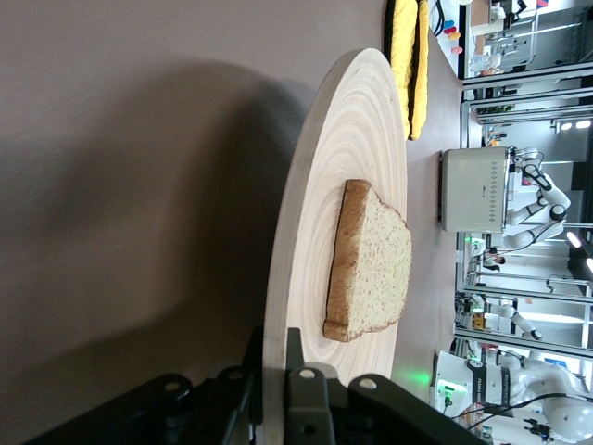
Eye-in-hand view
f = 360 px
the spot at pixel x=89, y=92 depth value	5 in
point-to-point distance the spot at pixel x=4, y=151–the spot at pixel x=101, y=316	3 in
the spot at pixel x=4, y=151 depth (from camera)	4 in
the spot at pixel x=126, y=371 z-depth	6 in
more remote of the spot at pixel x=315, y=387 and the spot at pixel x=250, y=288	the spot at pixel x=250, y=288
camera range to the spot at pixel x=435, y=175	39 in
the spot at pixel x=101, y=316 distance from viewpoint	6 in
